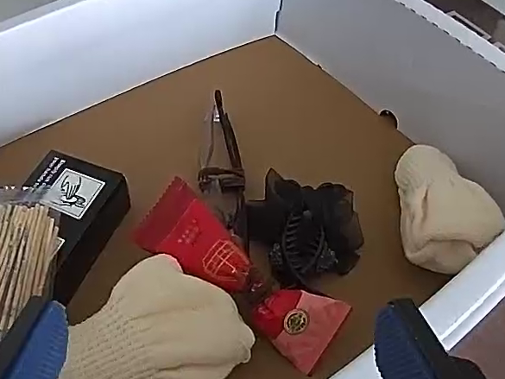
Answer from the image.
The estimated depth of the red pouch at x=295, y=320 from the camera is 11 inches.
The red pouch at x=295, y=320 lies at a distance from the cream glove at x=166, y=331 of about 3 inches.
